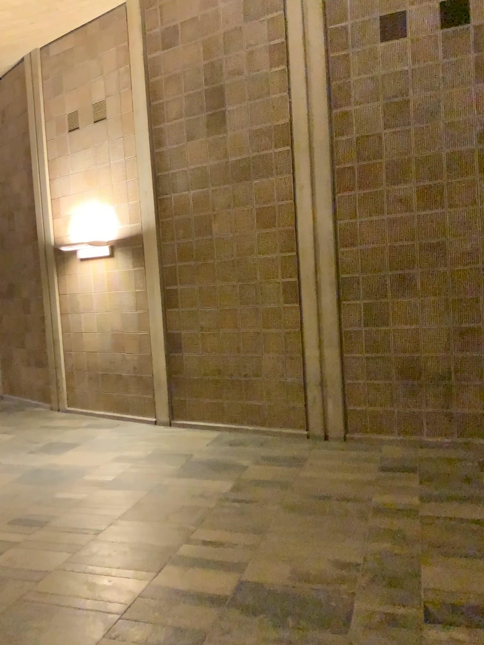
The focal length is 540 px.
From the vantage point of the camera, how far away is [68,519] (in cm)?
362

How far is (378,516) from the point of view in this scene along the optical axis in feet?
11.2

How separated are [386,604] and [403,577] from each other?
0.27m

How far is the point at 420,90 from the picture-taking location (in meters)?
4.71

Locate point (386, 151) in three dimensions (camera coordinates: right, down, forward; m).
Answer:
(1.31, -1.49, 4.84)

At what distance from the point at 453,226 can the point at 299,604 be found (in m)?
3.39

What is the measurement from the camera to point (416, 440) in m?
4.86

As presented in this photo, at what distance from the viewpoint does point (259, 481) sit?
414cm

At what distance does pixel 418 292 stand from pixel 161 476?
2.74 metres

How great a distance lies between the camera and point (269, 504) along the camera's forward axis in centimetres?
370

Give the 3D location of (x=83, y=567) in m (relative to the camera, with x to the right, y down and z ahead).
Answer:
(-0.88, 1.40, 2.98)

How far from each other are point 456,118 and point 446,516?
3.24 meters

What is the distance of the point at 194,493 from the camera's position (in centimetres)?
395

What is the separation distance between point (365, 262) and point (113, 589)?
345 centimetres

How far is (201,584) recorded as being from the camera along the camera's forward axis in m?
2.74

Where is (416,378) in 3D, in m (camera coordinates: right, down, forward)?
(1.59, 0.57, 4.86)

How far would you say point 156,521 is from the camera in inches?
138
